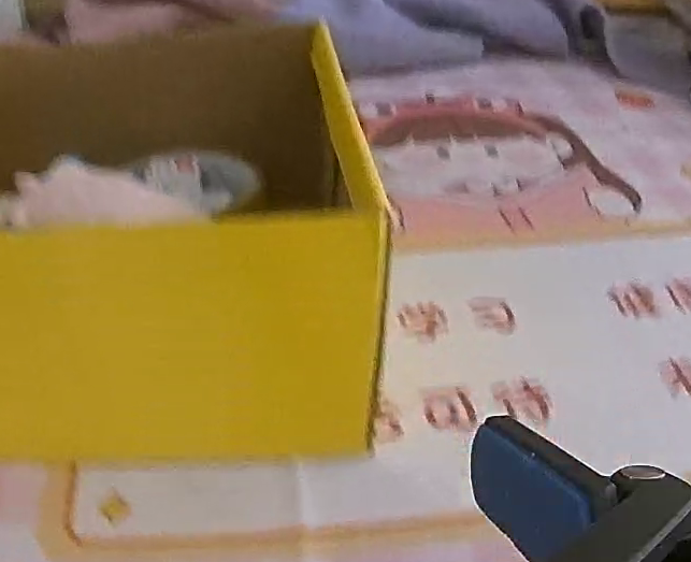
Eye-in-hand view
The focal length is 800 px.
Estimate the camera's range to the surface at [664, 291].
approx. 16.9 inches
in the picture how much farther away the surface at [121, 92] is than the surface at [45, 312]
approx. 6.6 inches
What is the depth value of the surface at [313, 292]?
approx. 10.8 inches
Which sits closer to the camera, the surface at [4, 275] or the surface at [682, 104], in this frame?
the surface at [4, 275]
what depth is the surface at [681, 239] at
approx. 18.8 inches
